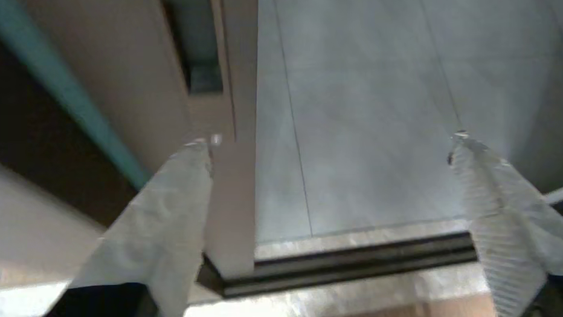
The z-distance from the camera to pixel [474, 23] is 153 cm.
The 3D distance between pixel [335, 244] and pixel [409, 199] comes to 29 cm.
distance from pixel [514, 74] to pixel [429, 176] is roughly 58 cm
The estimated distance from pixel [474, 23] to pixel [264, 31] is 83 cm.
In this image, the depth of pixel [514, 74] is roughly 147 cm.
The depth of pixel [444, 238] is 120 cm.
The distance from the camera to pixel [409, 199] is 126 cm.
